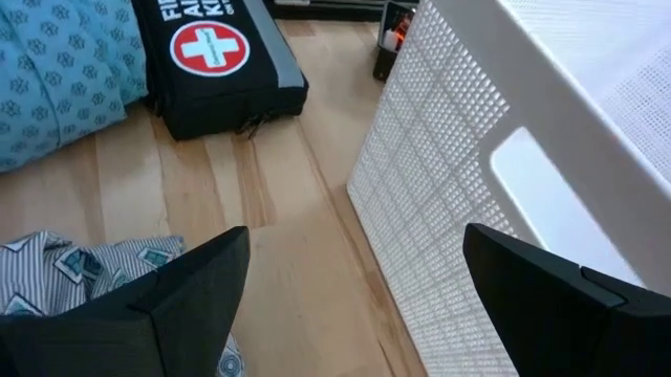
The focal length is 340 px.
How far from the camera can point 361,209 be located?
1.018 feet

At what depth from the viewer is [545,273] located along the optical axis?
73 millimetres

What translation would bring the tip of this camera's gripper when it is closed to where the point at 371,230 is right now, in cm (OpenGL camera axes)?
(2.3, -2.0, -18.9)

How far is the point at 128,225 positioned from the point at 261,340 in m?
0.14

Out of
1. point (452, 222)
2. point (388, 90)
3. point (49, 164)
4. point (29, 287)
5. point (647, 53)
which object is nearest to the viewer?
point (29, 287)

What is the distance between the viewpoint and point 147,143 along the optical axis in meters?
0.30

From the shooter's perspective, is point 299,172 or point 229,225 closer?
point 229,225

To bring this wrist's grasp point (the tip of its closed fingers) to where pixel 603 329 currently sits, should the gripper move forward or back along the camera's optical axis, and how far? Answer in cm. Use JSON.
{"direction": "back", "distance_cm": 4.9}

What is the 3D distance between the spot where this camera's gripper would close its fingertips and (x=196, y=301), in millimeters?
55

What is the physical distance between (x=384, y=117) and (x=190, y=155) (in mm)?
180

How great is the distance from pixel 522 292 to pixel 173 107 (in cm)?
28.1

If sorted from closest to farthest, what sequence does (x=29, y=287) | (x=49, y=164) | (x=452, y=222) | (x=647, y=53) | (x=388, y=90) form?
(x=29, y=287), (x=452, y=222), (x=388, y=90), (x=49, y=164), (x=647, y=53)

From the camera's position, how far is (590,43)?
307 millimetres

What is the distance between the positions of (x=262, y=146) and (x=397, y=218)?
0.516 feet

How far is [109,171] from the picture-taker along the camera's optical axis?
0.28 meters

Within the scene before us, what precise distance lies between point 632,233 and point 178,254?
215mm

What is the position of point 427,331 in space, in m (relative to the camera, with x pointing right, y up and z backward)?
(0.069, -0.107, -0.251)

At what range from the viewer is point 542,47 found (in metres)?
0.13

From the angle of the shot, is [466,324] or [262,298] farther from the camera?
[262,298]

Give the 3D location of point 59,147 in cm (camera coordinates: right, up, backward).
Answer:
(-21.1, 3.0, -26.0)

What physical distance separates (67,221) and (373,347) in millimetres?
250

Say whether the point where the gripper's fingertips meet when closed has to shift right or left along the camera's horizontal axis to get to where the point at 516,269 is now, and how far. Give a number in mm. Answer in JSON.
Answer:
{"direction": "right", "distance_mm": 34}

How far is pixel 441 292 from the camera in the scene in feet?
0.73

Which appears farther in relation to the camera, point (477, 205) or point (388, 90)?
point (388, 90)

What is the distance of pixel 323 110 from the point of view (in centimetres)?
38.5

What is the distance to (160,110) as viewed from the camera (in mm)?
300

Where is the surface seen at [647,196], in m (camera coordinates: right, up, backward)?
(0.101, -0.003, -0.108)
